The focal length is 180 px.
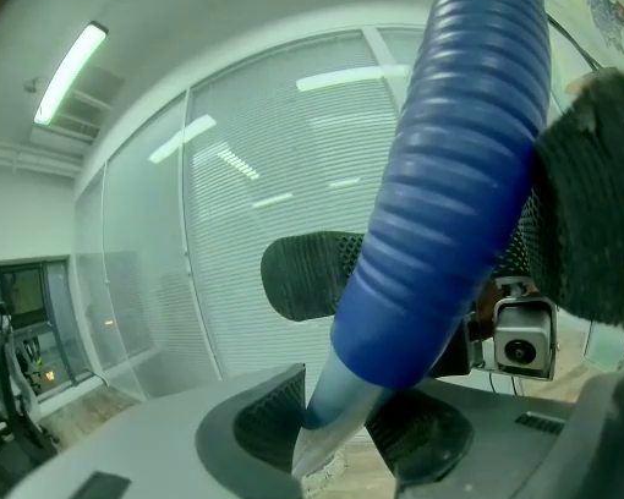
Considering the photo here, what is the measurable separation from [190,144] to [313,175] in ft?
2.783

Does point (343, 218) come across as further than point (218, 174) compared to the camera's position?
No

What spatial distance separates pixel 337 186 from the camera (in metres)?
0.799

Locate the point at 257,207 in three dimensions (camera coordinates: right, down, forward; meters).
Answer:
(-0.261, -0.204, 0.881)

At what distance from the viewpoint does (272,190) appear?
86.7cm

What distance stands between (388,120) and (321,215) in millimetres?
560

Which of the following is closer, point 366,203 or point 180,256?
point 366,203

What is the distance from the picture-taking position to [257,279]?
0.870m

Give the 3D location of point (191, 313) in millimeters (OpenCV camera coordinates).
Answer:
(-724, 360, 968)

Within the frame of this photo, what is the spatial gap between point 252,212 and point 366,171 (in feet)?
1.817

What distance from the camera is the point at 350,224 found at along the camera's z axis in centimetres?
78.1

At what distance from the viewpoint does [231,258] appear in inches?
35.67

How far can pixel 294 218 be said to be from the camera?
838mm

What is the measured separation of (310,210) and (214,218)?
20.27 inches

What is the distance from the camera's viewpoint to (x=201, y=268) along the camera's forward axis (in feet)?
3.118

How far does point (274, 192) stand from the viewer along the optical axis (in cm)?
86.4
